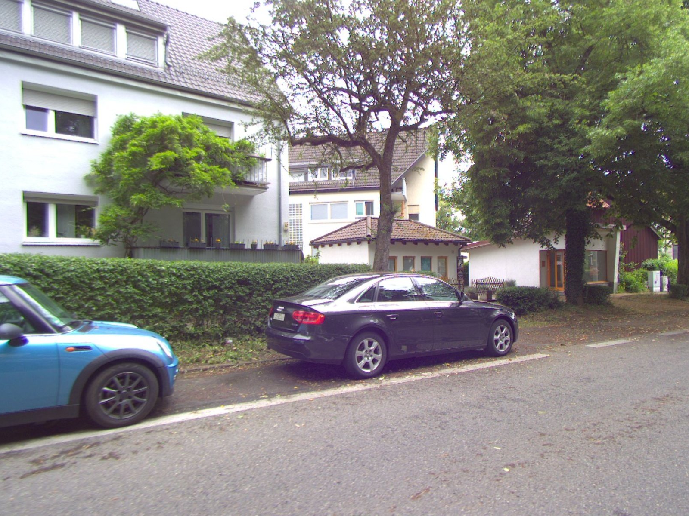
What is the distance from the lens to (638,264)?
91.5ft

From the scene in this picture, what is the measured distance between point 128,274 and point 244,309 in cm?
198

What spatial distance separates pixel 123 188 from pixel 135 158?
1481mm

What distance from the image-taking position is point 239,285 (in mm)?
7552

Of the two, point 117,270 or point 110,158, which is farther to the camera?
point 110,158

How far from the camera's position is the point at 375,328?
6.09 meters

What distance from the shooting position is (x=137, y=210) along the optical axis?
1330 cm

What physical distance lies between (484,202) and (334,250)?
8.81 metres

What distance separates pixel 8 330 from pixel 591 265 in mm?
37190

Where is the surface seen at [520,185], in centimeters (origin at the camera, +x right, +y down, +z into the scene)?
(599, -236, 1424)

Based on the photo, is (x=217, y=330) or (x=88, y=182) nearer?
(x=217, y=330)

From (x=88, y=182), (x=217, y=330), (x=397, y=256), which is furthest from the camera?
(x=397, y=256)

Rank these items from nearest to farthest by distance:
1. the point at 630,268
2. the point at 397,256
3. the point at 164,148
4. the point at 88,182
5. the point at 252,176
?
1. the point at 164,148
2. the point at 88,182
3. the point at 252,176
4. the point at 397,256
5. the point at 630,268

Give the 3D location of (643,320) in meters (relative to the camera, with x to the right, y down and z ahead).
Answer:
(8.22, 1.66, 11.34)

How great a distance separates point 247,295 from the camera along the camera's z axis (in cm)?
775

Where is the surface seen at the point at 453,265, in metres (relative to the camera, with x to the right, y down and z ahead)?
(5.66, 0.36, 21.78)

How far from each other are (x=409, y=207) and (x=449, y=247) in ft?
35.0

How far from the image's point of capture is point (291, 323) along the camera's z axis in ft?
18.4

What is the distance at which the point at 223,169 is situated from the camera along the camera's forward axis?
40.0 ft

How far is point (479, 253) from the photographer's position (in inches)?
1101

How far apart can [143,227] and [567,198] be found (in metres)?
12.2

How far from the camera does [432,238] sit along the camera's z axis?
2056 centimetres

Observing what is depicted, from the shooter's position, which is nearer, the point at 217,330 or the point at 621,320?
the point at 217,330
